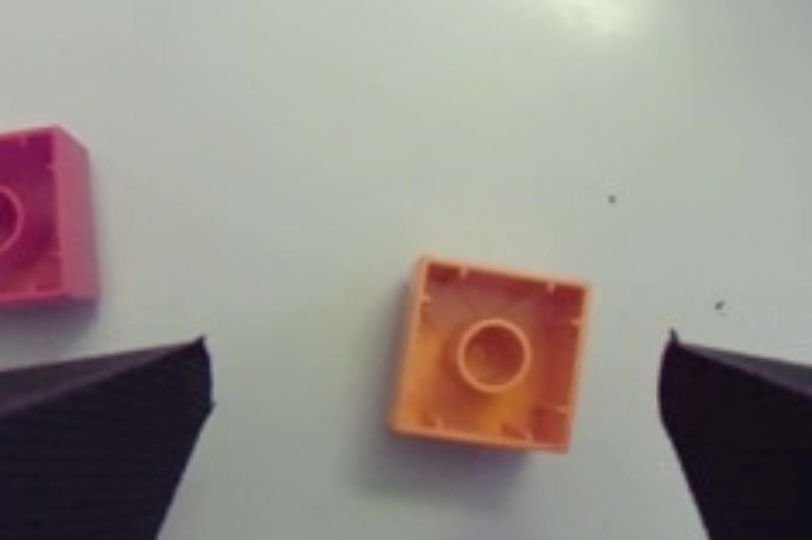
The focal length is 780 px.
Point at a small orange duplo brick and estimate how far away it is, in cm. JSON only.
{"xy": [490, 318], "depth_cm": 13.7}
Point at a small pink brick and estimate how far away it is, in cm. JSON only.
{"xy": [8, 245], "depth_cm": 12.8}
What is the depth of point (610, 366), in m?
0.158
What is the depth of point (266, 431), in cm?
14.7
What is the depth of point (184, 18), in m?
0.163
